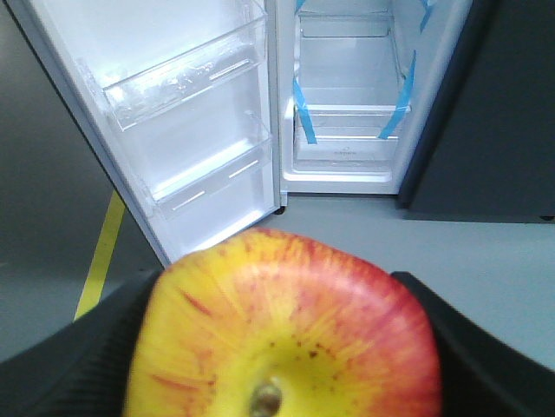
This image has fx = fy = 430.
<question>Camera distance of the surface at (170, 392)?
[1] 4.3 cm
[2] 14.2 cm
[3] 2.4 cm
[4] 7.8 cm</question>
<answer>4</answer>
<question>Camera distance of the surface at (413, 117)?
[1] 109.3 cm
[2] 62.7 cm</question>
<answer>1</answer>
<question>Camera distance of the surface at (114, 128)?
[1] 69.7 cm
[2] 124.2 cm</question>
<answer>1</answer>
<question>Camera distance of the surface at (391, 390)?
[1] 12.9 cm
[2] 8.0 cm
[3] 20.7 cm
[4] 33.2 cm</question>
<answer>2</answer>
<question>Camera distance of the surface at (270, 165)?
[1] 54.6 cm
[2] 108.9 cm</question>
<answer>2</answer>
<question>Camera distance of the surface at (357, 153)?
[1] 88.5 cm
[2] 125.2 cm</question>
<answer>2</answer>
